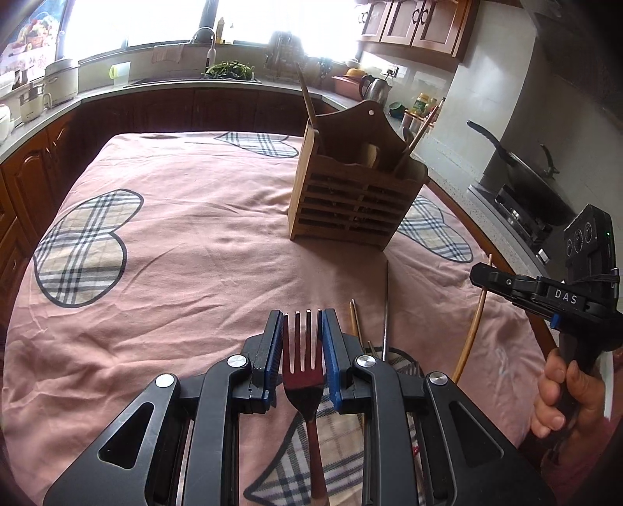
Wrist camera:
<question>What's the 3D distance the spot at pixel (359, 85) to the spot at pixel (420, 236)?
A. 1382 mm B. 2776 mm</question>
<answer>A</answer>
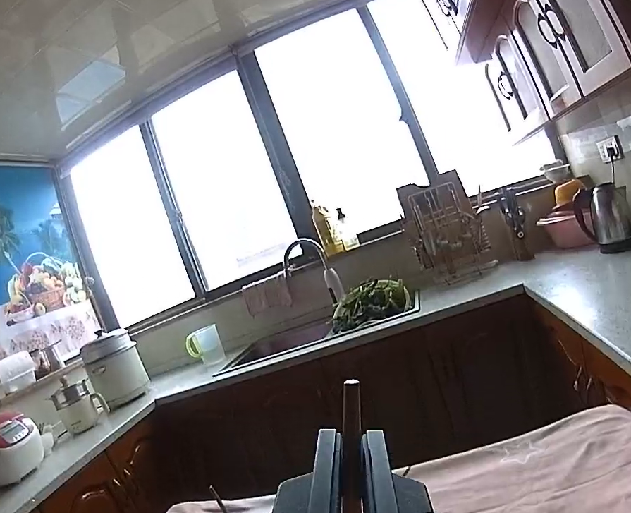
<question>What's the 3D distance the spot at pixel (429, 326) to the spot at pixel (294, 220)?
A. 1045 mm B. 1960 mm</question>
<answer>A</answer>
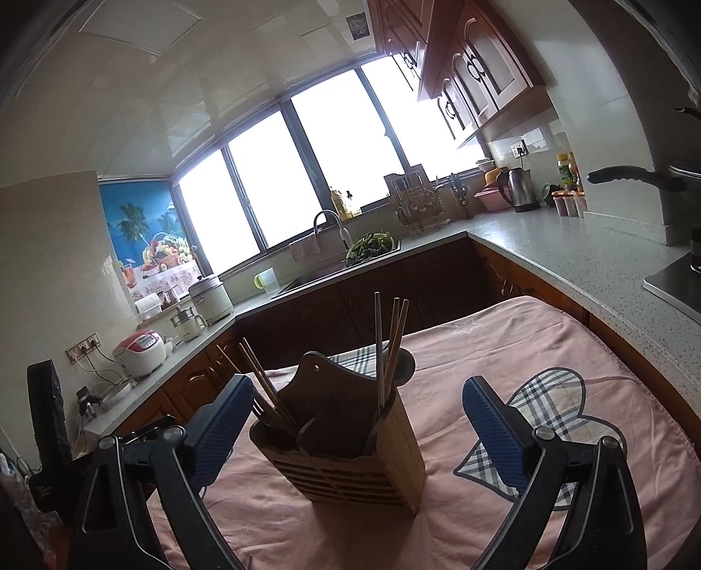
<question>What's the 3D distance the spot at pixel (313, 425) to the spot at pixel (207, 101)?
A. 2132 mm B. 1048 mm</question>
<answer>A</answer>
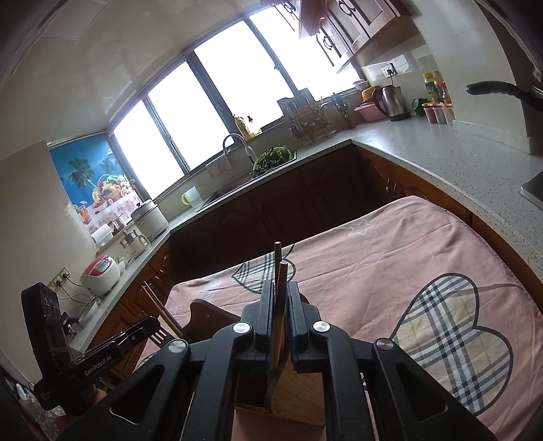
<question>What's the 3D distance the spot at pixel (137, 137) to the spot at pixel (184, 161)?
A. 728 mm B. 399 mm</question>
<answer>A</answer>
